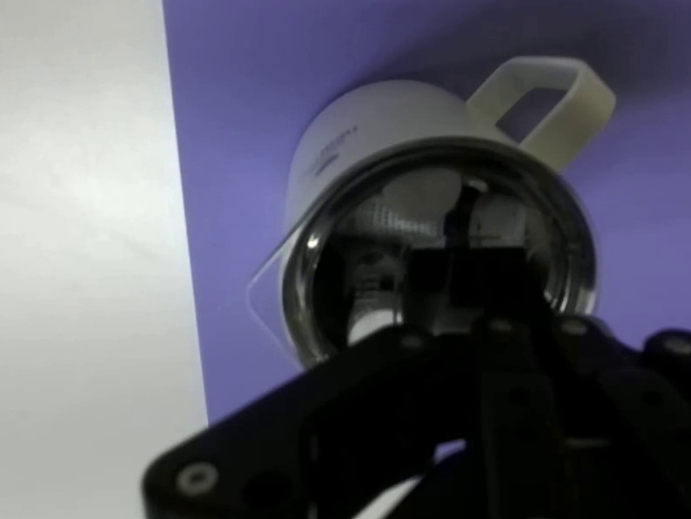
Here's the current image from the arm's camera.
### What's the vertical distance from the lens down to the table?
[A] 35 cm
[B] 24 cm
B

